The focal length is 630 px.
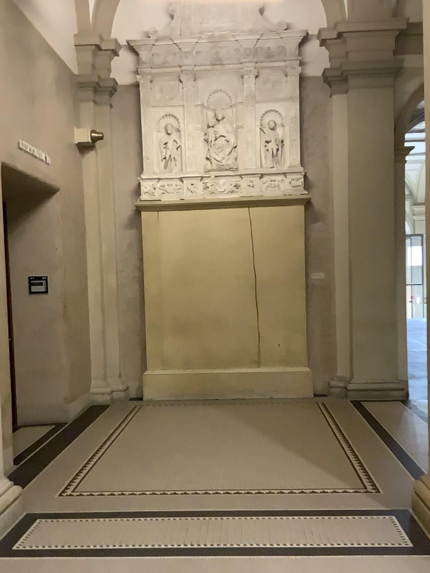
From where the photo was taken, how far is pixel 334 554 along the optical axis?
11.9 feet

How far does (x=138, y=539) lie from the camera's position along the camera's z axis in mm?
3901

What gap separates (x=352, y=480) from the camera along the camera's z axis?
15.7 ft

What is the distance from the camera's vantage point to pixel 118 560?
3.62 meters

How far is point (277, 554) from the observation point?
12.0ft

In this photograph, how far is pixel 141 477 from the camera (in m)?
4.95

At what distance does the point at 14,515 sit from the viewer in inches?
165
